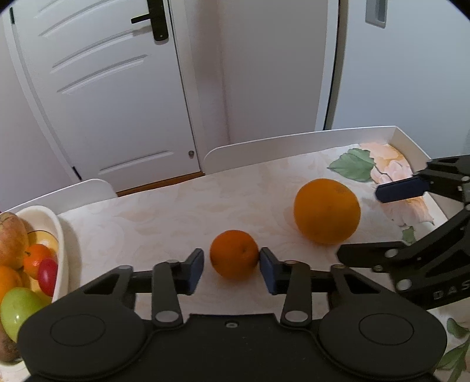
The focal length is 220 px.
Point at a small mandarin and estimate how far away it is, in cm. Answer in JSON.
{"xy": [234, 253], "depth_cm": 14.4}
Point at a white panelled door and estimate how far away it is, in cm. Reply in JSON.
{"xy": [117, 88], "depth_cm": 82.5}
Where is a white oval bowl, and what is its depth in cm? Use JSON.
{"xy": [60, 240], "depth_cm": 15.6}
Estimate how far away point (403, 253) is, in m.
0.088
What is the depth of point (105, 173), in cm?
117.0
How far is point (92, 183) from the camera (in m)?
0.202
